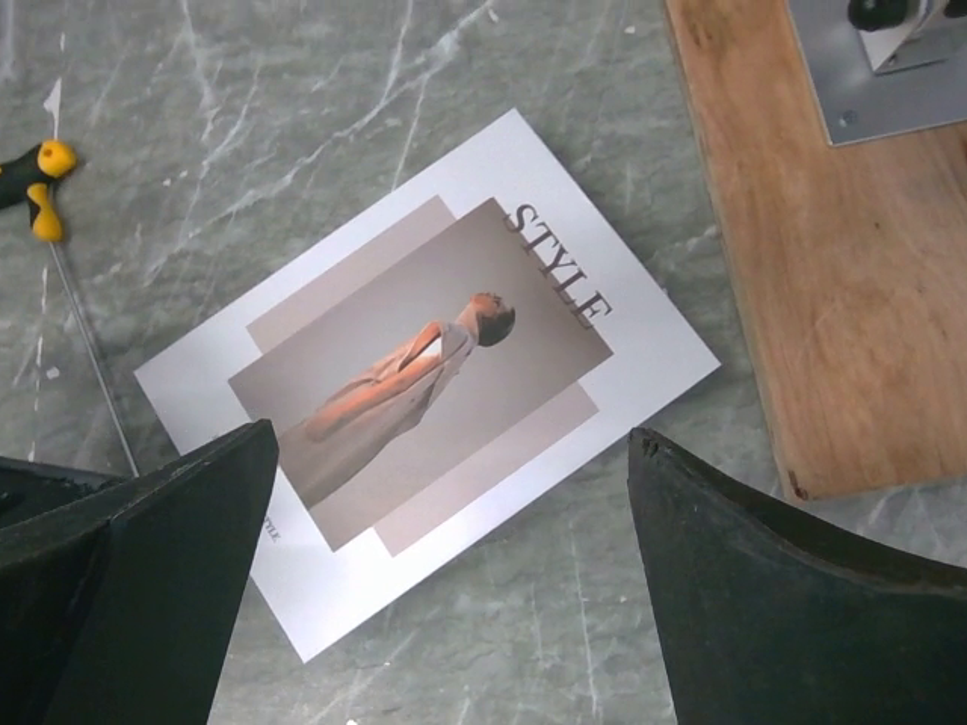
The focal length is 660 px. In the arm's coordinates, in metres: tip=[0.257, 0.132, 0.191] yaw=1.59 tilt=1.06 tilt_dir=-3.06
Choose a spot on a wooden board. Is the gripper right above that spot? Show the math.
Wooden board: at (913, 240)
Where the gripper would land: (491, 462)
Offset right in the picture ~ 0.206 m
Offset up in the picture ~ 0.109 m
Picture right, in the arm's axes = (cos(yaw), sin(yaw)) = (cos(1.59), sin(1.59)) = (-0.019, 1.000)
Picture up, in the arm's axes = (-sin(yaw), cos(yaw)) = (-1.000, -0.019)
Move = offset right * picture right + offset up * picture up = 0.206 * (-0.019, 1.000) + 0.109 * (-1.000, -0.019) = (-0.113, 0.204) m
New position = tip + move = (0.257, 0.132) + (-0.113, 0.204) = (0.144, 0.336) m
Length of the move = sqrt((-0.113)**2 + 0.204**2) = 0.233 m
Lined up (within 0.02 m)? 0.233 >= 0.02, so no
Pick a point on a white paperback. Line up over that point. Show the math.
White paperback: at (460, 348)
Where the gripper would land: (491, 462)
Offset right in the picture ~ -0.014 m
Offset up in the picture ~ 0.050 m
Picture right, in the arm's axes = (cos(yaw), sin(yaw)) = (cos(1.59), sin(1.59)) = (-0.019, 1.000)
Picture up, in the arm's axes = (-sin(yaw), cos(yaw)) = (-1.000, -0.019)
Move = offset right * picture right + offset up * picture up = -0.014 * (-0.019, 1.000) + 0.050 * (-1.000, -0.019) = (-0.050, -0.015) m
New position = tip + move = (0.257, 0.132) + (-0.050, -0.015) = (0.207, 0.117) m
Length of the move = sqrt((-0.050)**2 + (-0.015)**2) = 0.052 m
Lined up before the move (within 0.02 m)? 0.052 >= 0.02, so no
